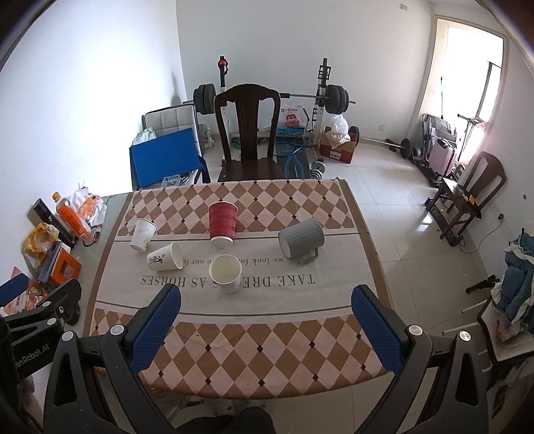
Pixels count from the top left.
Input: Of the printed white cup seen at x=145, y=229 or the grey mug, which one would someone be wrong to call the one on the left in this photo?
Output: the grey mug
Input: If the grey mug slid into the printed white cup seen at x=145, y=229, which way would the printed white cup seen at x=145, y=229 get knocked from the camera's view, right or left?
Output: left
